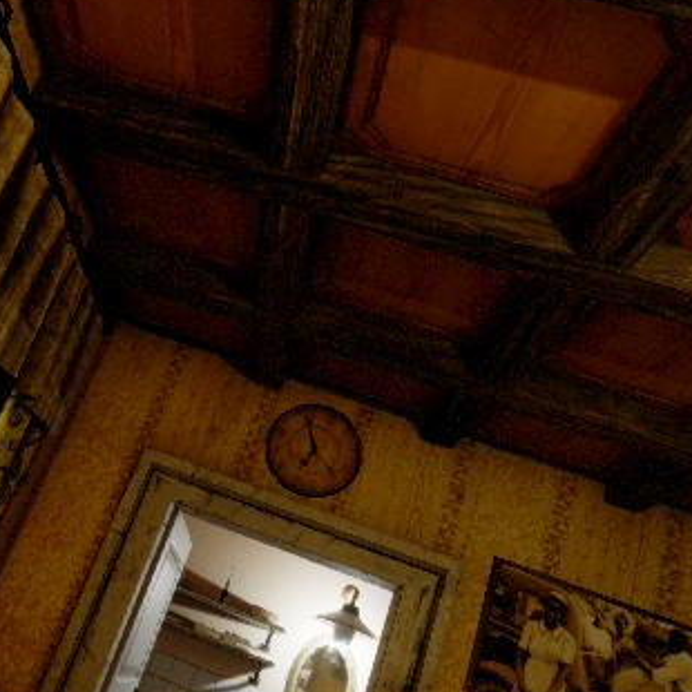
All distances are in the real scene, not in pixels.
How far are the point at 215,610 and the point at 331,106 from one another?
464cm

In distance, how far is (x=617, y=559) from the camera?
11.2ft

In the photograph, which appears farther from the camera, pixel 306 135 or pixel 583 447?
pixel 583 447

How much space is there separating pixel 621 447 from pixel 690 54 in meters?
1.68

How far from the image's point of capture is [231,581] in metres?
5.57

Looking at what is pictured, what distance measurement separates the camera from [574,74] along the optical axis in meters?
1.72

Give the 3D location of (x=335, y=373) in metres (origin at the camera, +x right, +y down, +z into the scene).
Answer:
(-0.07, 0.14, 3.41)

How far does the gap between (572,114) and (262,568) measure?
15.3 feet

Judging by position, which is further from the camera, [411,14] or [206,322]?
[206,322]

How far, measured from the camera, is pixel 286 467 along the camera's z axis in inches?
131

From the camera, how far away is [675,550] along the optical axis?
346cm

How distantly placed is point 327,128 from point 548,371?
142 cm

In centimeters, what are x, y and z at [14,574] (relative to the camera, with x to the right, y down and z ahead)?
(-148, 103, 292)

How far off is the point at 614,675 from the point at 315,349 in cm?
186

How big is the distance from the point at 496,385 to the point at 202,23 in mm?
1658

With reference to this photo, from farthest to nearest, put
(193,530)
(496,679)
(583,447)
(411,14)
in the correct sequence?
(193,530) → (583,447) → (496,679) → (411,14)

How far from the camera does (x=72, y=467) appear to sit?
3165mm

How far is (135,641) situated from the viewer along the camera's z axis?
10.6 ft

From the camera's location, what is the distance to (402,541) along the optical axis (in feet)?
10.6

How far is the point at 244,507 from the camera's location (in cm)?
321

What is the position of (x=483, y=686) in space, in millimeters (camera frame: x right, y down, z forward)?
(552, 1436, 3066)

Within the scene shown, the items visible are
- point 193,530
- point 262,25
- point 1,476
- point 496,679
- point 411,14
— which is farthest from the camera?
point 193,530
